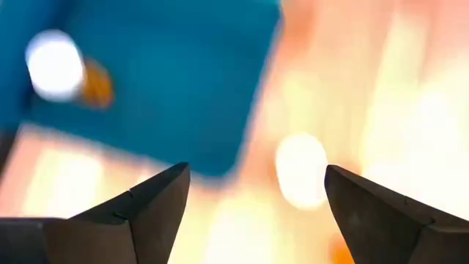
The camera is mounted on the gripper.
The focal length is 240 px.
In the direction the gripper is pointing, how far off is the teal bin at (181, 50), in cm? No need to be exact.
20 centimetres
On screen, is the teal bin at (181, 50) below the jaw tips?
no
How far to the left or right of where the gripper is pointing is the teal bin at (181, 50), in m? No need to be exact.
0.08 metres to the left
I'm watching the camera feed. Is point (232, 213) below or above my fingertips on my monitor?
below
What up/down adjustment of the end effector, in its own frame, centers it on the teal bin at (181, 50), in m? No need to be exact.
0.05 metres up
